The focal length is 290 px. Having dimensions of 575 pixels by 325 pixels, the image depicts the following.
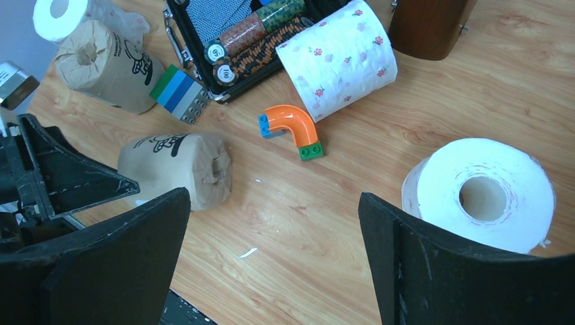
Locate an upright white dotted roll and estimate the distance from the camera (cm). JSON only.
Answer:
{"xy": [482, 196], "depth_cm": 26.6}

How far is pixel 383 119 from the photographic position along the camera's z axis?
402mm

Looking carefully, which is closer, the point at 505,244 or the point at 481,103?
the point at 505,244

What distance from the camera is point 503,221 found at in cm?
24.9

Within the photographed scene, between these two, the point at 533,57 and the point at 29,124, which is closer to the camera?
the point at 29,124

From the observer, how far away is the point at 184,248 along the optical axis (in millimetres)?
449

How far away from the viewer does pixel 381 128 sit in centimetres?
40.1

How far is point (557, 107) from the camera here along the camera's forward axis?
1.151 feet

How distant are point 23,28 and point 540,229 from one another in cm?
87.7

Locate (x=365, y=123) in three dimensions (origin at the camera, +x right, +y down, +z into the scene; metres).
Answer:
(0.114, -0.052, 0.407)

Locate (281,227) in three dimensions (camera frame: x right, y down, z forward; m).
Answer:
(-0.004, 0.095, 0.415)

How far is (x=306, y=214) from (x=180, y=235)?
286 mm

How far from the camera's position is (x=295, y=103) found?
0.439 metres

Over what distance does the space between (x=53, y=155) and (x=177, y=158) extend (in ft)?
0.404

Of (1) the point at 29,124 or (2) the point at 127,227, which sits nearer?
(2) the point at 127,227

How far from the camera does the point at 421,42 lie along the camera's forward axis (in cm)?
37.2

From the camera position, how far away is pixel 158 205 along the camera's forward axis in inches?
4.59

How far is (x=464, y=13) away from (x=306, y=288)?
38.6 centimetres
